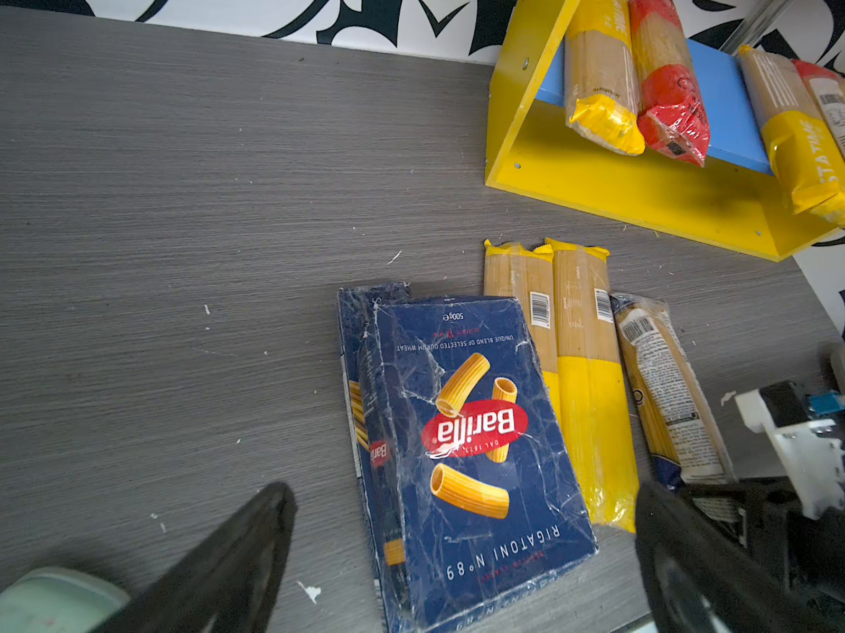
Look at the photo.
[request] For horizontal alignment with the stationary gripper, must the yellow-ended bags at (581, 384) be moved to the left?
[reply] yep
[request] Should the gripper translate right or left in the image frame to increase separation from the rigatoni box at (477, 428)?
[reply] left
[request] Picture the gripper moving 9.4 cm forward the way it points: would its fingertips end up past the rigatoni box at (477, 428)?
[reply] nope
